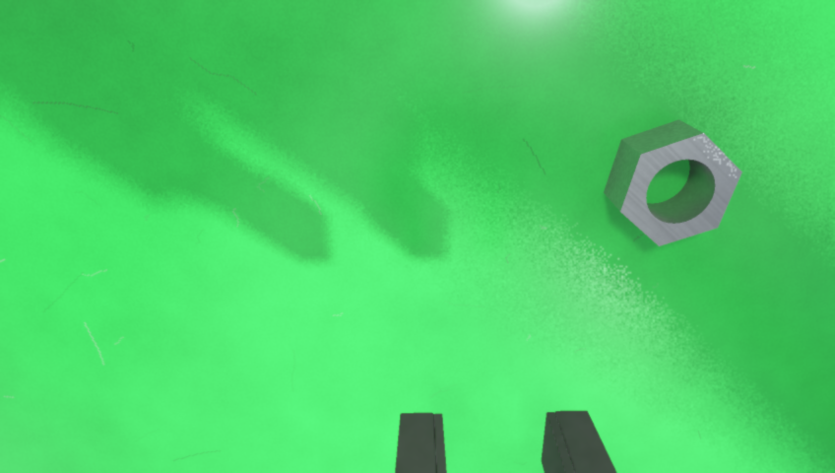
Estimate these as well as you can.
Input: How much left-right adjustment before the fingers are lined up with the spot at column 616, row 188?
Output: Close to 4.4 cm to the right.
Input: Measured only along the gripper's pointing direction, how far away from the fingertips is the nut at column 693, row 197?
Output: Close to 5.5 cm.
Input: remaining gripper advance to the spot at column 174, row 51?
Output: 6.2 cm.
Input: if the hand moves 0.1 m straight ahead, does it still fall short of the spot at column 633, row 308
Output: Nope
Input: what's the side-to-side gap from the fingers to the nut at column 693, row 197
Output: Looks like 6.9 cm to the right.
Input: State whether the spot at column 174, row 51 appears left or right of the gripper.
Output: Left for the spot at column 174, row 51.
